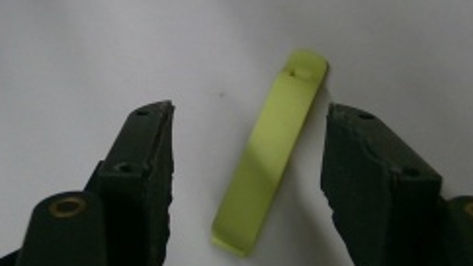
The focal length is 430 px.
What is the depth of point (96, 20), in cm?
16.1
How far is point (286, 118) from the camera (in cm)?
12.6
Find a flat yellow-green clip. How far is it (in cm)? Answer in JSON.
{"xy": [270, 153], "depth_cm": 12.4}
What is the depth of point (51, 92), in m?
0.154
